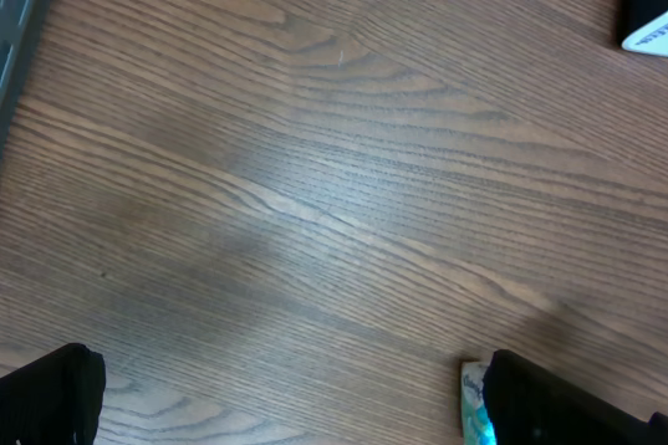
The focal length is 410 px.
For alignment with the small teal plastic packet, is a rightward move of the end effector required?
yep
How far in front of the tool tip does the small teal plastic packet sit along the gripper's axis, ignoring sideways offset? Use millimetres. Digits only.
127
Going by the picture from the wrist, should the gripper shift up or shift down to point at the small teal plastic packet?
down
